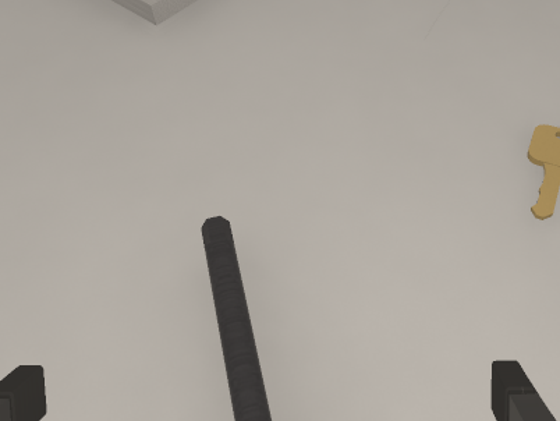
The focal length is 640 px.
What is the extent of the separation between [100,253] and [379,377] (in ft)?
0.341

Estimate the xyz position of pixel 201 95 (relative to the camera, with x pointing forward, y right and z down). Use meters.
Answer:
(0.272, -0.033, -0.049)

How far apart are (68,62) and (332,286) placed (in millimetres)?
166

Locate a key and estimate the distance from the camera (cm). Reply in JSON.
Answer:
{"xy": [553, 162], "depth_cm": 23.1}

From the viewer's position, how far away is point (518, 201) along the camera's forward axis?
225 mm

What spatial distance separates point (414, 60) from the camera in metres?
0.276

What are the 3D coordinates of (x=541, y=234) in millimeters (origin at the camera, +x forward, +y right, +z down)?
(215, 91, 9)

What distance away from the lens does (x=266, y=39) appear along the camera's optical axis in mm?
293

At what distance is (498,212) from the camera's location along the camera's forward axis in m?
0.223

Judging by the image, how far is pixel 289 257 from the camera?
0.719 feet

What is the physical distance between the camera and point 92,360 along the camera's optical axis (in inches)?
8.01

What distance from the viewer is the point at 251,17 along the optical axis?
30.4 centimetres

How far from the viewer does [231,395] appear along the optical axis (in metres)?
0.176
